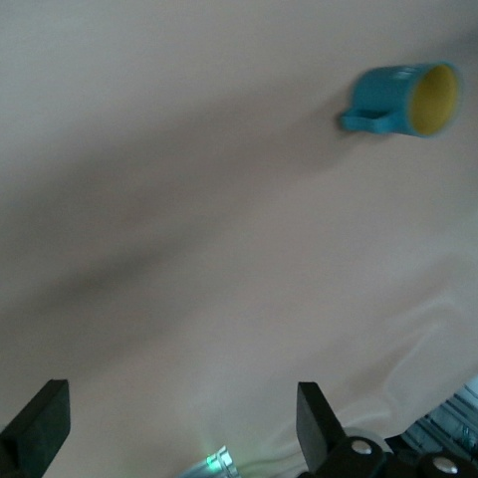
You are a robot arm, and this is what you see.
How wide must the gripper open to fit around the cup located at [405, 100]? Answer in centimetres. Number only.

7.2

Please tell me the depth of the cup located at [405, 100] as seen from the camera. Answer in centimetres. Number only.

40.6

